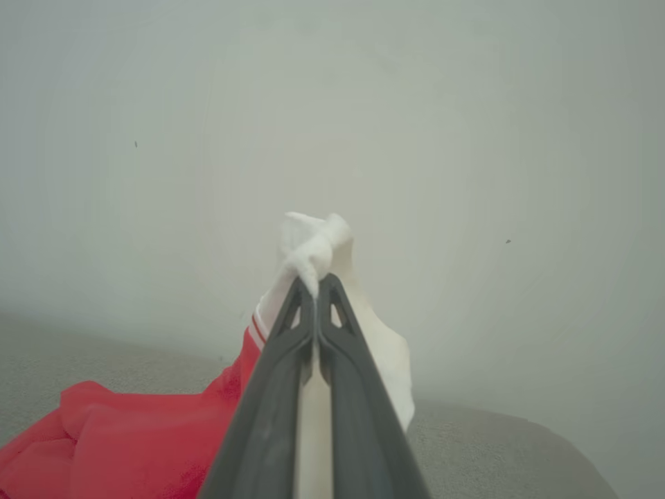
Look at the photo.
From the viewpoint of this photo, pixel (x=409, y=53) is 47.9cm away.
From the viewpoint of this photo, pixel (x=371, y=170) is 51.2cm away.
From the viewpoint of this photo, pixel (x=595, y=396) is 53.9cm away.
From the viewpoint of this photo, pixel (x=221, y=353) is 59.1cm away.
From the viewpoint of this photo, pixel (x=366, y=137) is 50.4cm away.
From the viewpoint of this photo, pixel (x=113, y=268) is 58.1cm away.
